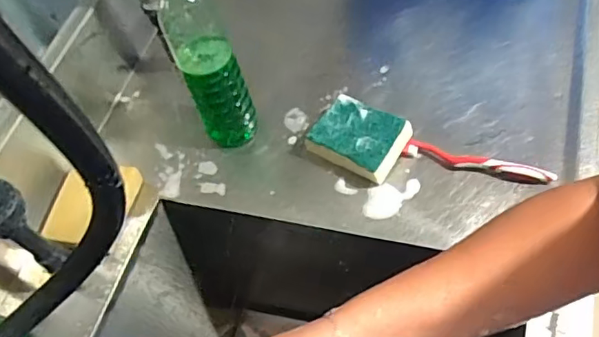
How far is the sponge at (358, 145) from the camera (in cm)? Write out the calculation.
Edges: (317, 117), (400, 157)
True size: about 10.5 cm
Size in the image = sqrt((400 - 317)^2 + (157 - 117)^2) = 92 px
Focal length: about 540 px
Distance = focal length * true size / size in the image = 540 * 10.5 / 92 = 61.6 cm
